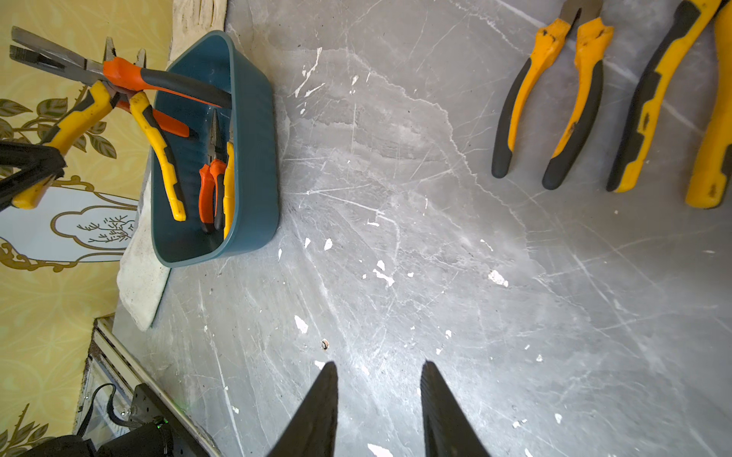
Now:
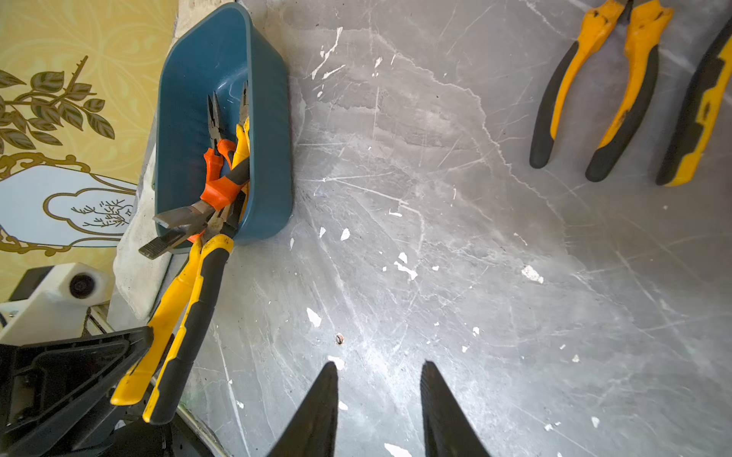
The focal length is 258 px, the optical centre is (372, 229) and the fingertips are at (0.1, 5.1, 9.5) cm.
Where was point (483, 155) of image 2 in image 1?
[451, 166]
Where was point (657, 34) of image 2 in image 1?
[600, 51]
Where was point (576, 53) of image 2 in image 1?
[529, 69]
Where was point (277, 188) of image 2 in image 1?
[264, 201]
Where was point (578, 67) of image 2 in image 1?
[531, 82]
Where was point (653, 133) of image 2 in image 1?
[603, 142]
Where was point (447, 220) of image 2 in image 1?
[420, 228]
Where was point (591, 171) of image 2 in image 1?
[546, 180]
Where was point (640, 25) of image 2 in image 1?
[584, 43]
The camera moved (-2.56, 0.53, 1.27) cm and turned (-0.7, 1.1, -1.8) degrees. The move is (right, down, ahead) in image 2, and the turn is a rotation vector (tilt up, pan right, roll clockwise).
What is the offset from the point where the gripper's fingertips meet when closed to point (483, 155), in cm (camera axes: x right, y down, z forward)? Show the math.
In image 1: (451, 166)
Lens distortion: small
With the camera's turn undone = (451, 166) rotated by (0.7, -1.1, 1.8) degrees = (448, 165)
Disparity in x = 448 - 483 = -35 px
Pixels from centre = 448 - 372 = 76 px
Depth = (focal length * move right - pixels from centre * move ahead) / disparity = (258 * (-2.56) - 76 * 1.27) / (-35) = (-660.48 - 96.52) / (-35) = -757 / (-35) = 21.6 cm
Right of the camera ≈ 9.2 cm
Down from the camera ≈ -5.8 cm
From the fingertips = (right, down, depth) - fingertips = (9.2, -5.8, 21.6) - (0.1, 5.1, 9.5) = (9.1, -10.9, 12.1) cm
Is that point where the fingertips would close? no
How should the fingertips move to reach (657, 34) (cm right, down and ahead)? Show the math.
In image 1: (600, 51)
Lens distortion: small
With the camera's turn undone = (600, 51) rotated by (0.7, -1.1, 1.8) degrees = (599, 56)
Disparity in x = 599 - 657 = -58 px
Pixels from centre = 599 - 372 = 227 px
Depth = (focal length * move right - pixels from centre * move ahead) / disparity = (258 * (-2.56) - 227 * 1.27) / (-58) = (-660.48 - 288.29) / (-58) = -948.77 / (-58) = 16.4 cm
Right of the camera ≈ 18.2 cm
Down from the camera ≈ -11.7 cm
From the fingertips = (right, down, depth) - fingertips = (18.2, -11.7, 16.4) - (0.1, 5.1, 9.5) = (18.1, -16.8, 6.9) cm
Is that point where the fingertips would close? no
